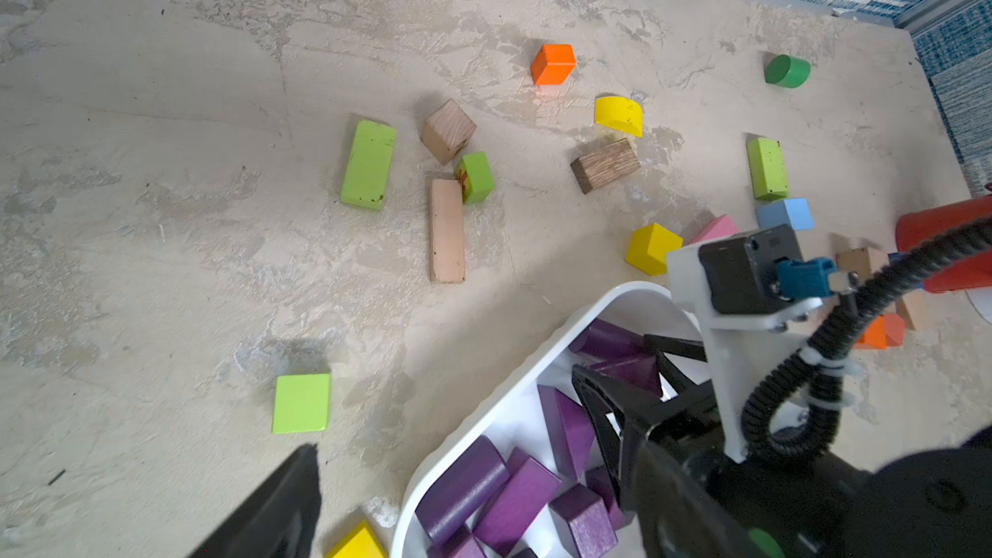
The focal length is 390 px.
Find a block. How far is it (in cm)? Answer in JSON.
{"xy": [372, 144], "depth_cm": 28.7}
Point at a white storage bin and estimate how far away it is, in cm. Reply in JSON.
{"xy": [634, 305], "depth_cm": 28.3}
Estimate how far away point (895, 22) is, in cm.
59.5
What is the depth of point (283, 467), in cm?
8.4
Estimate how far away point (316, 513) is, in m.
0.09
